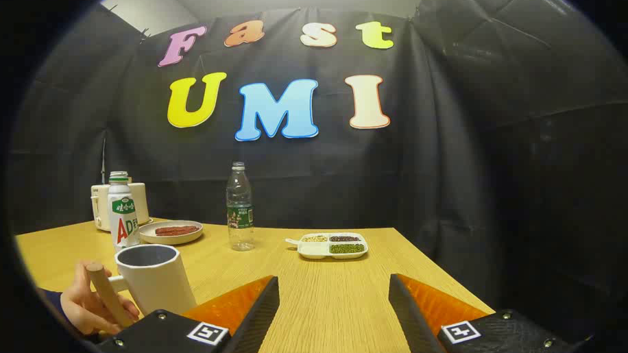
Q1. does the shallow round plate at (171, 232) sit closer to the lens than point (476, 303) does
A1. No

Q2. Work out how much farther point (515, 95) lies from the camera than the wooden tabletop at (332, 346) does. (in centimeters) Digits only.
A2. 22.0

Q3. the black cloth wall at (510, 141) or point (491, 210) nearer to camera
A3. black cloth wall at (510, 141)

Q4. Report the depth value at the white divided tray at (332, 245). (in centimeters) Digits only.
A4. 46.9

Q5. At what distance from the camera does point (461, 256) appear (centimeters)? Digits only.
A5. 62.7

